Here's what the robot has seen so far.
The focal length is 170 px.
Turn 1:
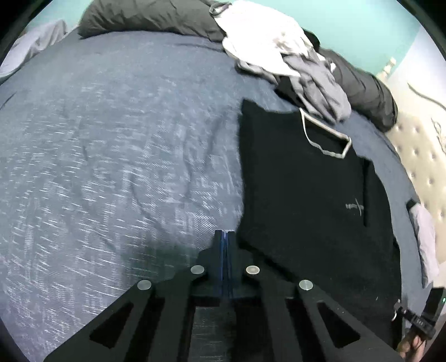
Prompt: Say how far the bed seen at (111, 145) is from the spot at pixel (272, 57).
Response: The bed seen at (111, 145) and the spot at pixel (272, 57) sit about 50.8 cm from each other.

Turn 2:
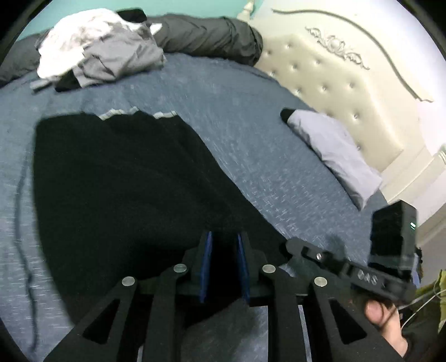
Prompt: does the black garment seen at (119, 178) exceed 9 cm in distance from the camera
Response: Yes.

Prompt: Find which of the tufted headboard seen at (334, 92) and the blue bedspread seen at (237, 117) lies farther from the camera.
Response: Looking at the tufted headboard seen at (334, 92) and the blue bedspread seen at (237, 117), the one further back is the tufted headboard.

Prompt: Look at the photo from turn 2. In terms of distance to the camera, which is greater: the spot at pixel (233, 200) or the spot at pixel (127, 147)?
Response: Between the spot at pixel (233, 200) and the spot at pixel (127, 147), the object deeper in the scene is the spot at pixel (233, 200).

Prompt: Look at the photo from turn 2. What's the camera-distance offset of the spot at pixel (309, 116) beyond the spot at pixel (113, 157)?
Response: The extra depth of the spot at pixel (309, 116) over the spot at pixel (113, 157) is 29.3 cm.

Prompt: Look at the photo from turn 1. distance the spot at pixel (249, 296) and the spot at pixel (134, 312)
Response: The 3D distance between the spot at pixel (249, 296) and the spot at pixel (134, 312) comes to 4.9 cm.

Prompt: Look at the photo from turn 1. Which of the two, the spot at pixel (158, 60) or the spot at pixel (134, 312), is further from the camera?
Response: From the camera's viewpoint, the farther of the spot at pixel (158, 60) and the spot at pixel (134, 312) is the spot at pixel (158, 60).

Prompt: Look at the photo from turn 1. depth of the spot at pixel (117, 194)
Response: The spot at pixel (117, 194) sits 12.4 cm from the camera.

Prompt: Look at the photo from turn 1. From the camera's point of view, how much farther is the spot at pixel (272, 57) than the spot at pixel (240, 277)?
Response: The spot at pixel (272, 57) sits deeper in the scene than the spot at pixel (240, 277), by 31.9 cm.

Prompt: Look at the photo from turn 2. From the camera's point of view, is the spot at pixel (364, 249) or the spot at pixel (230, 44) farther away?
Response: Measured from the camera, the farther of the spot at pixel (230, 44) and the spot at pixel (364, 249) is the spot at pixel (230, 44).

